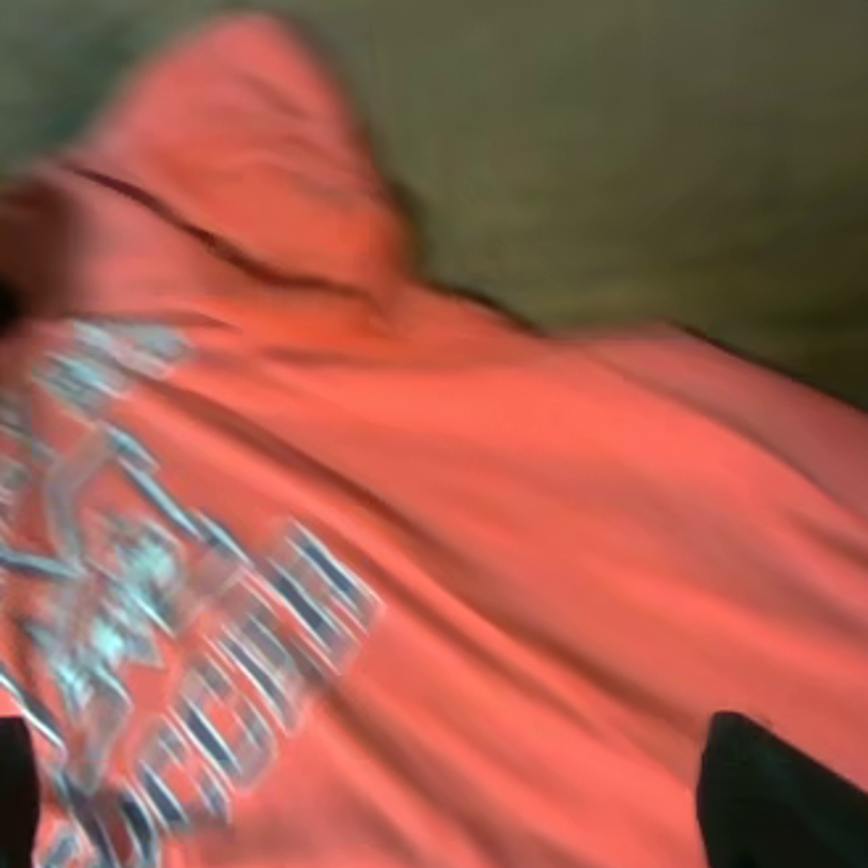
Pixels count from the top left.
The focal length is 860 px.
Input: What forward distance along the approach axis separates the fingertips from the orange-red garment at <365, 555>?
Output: 9.5 inches in the pointing direction.
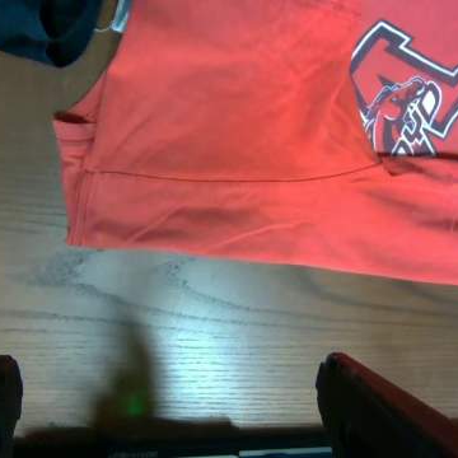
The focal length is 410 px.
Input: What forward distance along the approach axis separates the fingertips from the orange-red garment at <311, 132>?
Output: 9.7 inches in the pointing direction.
